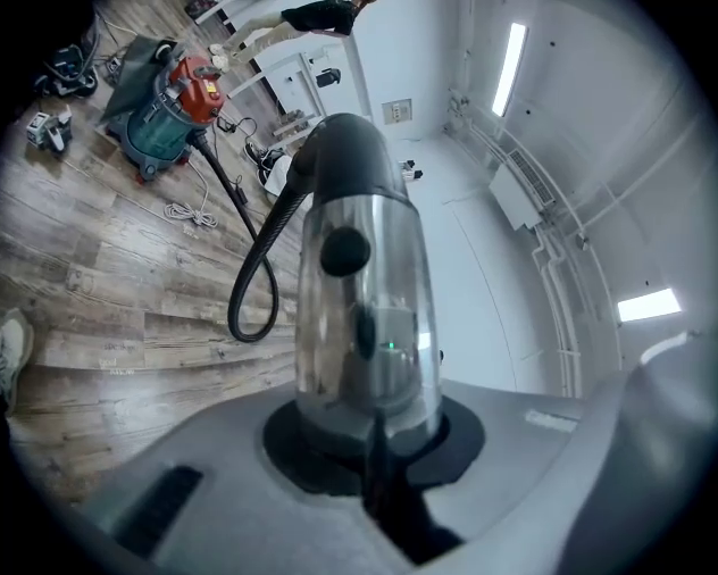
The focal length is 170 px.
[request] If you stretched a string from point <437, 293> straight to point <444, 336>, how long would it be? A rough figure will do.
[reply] 0.6 m.
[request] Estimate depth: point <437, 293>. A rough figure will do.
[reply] 2.1 m.
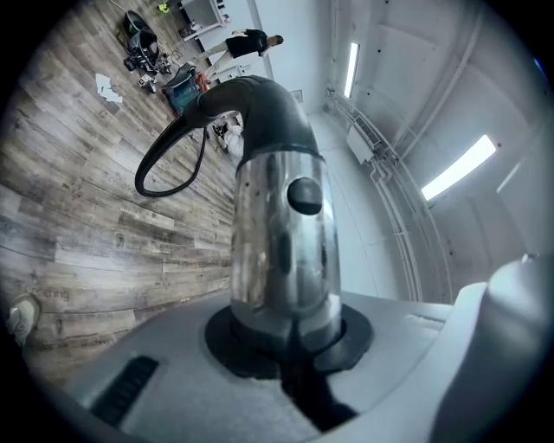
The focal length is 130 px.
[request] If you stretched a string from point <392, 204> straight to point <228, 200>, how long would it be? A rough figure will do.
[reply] 2.9 m.
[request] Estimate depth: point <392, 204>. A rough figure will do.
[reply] 2.0 m.
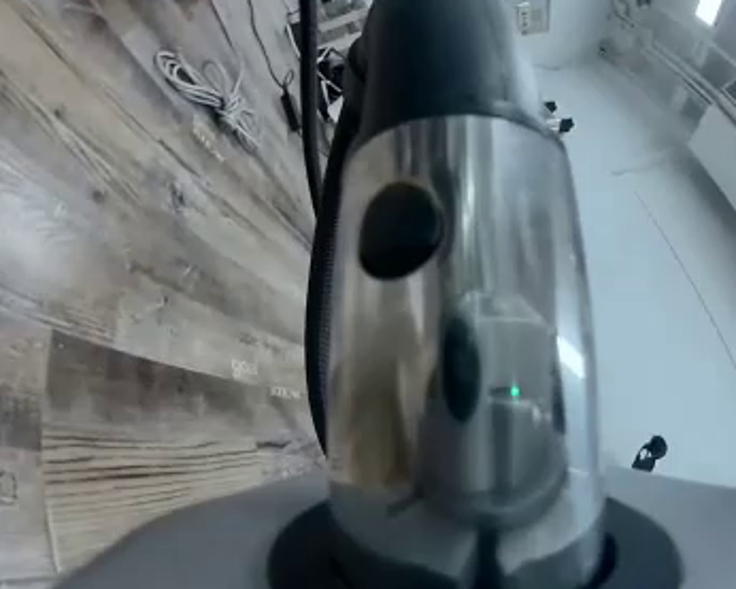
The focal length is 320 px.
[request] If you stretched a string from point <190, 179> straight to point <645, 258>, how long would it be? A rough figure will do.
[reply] 2.7 m.
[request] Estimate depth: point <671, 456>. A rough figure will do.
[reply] 1.3 m.
